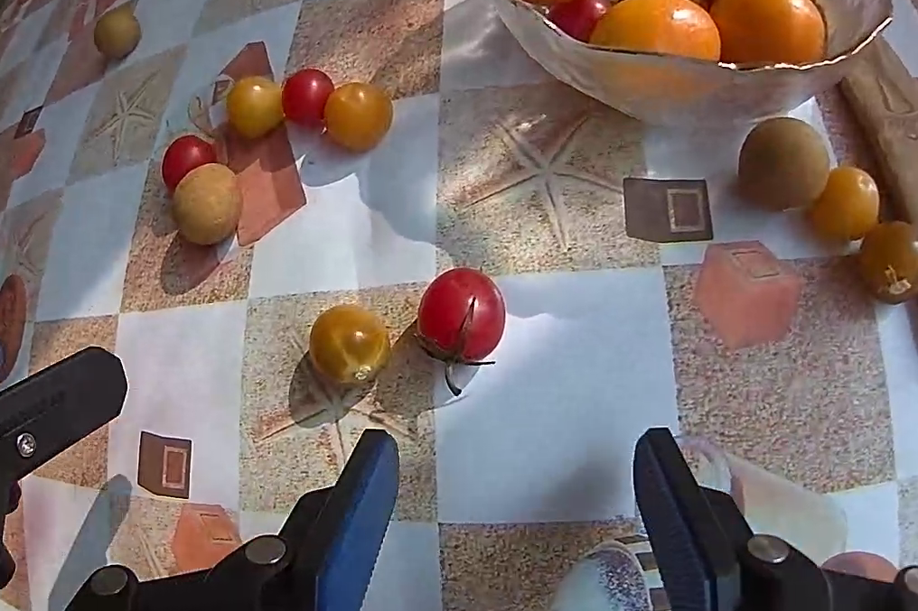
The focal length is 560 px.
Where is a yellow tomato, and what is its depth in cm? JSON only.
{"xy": [350, 344], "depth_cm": 13.5}
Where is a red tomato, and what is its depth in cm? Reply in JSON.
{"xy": [463, 317], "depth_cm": 13.0}
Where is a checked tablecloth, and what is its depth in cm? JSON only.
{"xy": [547, 319], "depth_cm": 14.8}
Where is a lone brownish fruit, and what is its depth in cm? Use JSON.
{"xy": [117, 32], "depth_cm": 20.1}
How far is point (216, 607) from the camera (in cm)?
6.2
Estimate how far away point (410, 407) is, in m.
0.146
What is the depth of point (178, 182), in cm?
16.5
